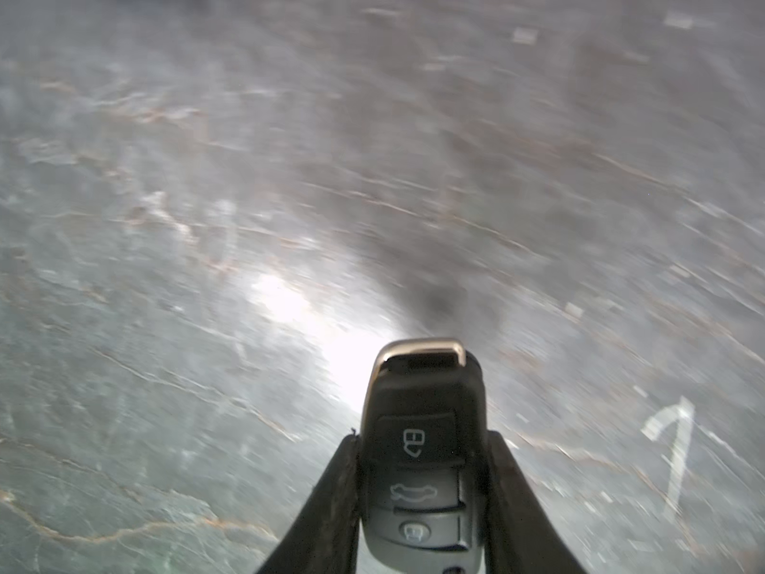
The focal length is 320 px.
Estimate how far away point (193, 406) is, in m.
0.145
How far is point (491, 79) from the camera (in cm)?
11.4
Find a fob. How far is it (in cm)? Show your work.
Pixel: (424, 413)
Endpoints: (359, 456), (486, 456)
Apparent size = 486 − 359 = 127 px
Actual size ≈ 3.2 cm
Depth = focal length × actual size ÷ apparent size = 320 × 3.2 ÷ 127 = 8.1 cm
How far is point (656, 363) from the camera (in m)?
0.146
